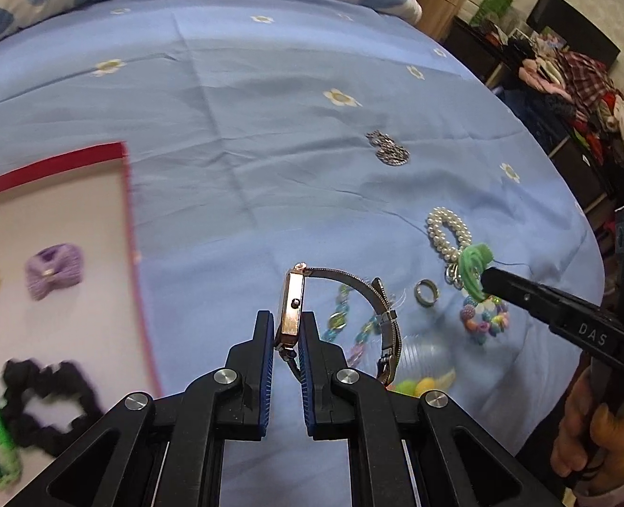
### Is the camera closer to the spot at pixel (x=327, y=91) than to the spot at pixel (x=89, y=298)?
Nope

### Assess if the spot at pixel (x=485, y=73) is at a larger distance from the camera than the spot at pixel (x=466, y=318).
Yep

### Could you check if the spot at pixel (x=166, y=401) is closer to the camera than 3 centimeters?
Nope

### From where this photo was taken, how far away is the spot at pixel (x=160, y=210) (centimeters)? Round it.
Approx. 20 centimeters

